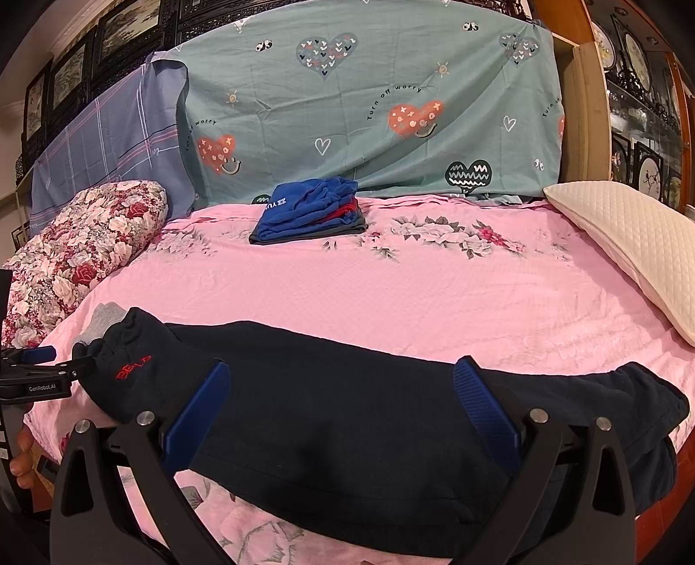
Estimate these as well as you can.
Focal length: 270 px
Looking at this photo, what's the depth of pixel (450, 76) in cm? Answer: Depth: 54.3 centimeters.
Which has the larger distance to the camera, pixel (465, 77) or the pants at (347, 413)? Answer: Pixel (465, 77) is the farther one.
Which of the two, pixel (436, 496) or pixel (388, 127), is further from the camera? Answer: Pixel (388, 127).
Which of pixel (300, 256) and pixel (451, 206) is at the front, depth-wise? Answer: Pixel (300, 256), it seems.
What's the as-the-crow-flies distance from pixel (145, 165) to the pants at (347, 413) in cm? Answer: Around 102.1 centimeters.
